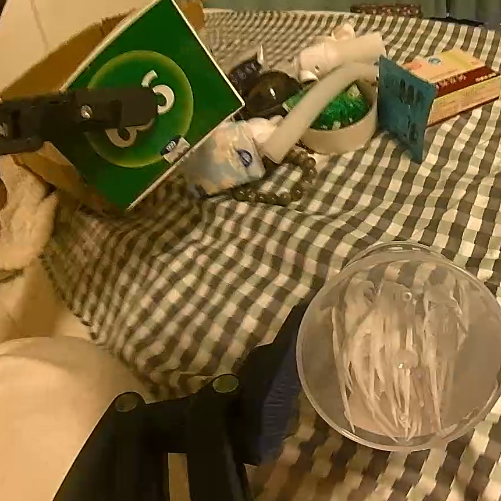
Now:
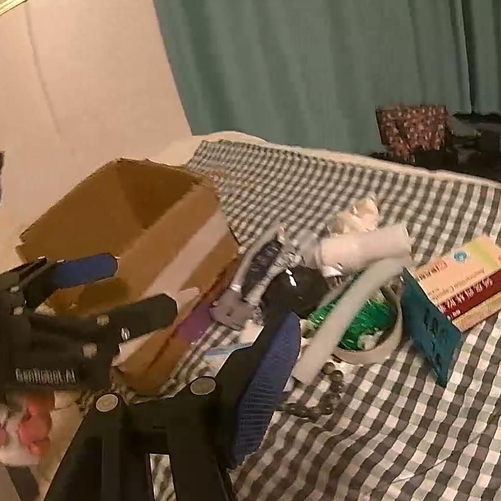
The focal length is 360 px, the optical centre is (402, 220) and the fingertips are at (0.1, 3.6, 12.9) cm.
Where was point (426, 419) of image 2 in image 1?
[401, 195]
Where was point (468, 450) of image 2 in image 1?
[447, 216]
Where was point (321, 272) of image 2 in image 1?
[297, 78]
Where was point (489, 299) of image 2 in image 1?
[463, 89]
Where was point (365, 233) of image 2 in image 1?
[343, 42]
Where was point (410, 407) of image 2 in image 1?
[384, 184]
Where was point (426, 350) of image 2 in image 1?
[401, 132]
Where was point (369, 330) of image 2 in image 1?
[343, 118]
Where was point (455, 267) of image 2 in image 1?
[429, 67]
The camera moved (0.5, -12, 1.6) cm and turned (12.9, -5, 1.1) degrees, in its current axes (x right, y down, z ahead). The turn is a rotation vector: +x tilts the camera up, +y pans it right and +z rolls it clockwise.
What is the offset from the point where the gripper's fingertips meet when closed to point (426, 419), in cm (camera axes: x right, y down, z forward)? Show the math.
Same point in image 1: (401, 195)
Lens distortion: too large to triangulate
Estimated depth ≈ 26.2 cm
Right of the camera ≈ 1.9 cm
Down from the camera ≈ 16.2 cm
Offset = (right, down, depth) - fingertips = (1.9, 16.2, 26.2) - (0.1, 3.6, 12.9) = (1.8, 12.6, 13.3) cm
Between the fingers? no
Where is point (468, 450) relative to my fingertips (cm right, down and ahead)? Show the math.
Same point in image 1: (447, 216)
Lens distortion: too large to triangulate
Estimated depth ≈ 23.0 cm
Right of the camera ≈ 5.0 cm
Down from the camera ≈ 17.5 cm
Offset = (right, down, depth) - fingertips = (5.0, 17.5, 23.0) - (0.1, 3.6, 12.9) = (4.9, 13.9, 10.1) cm
Between the fingers? no
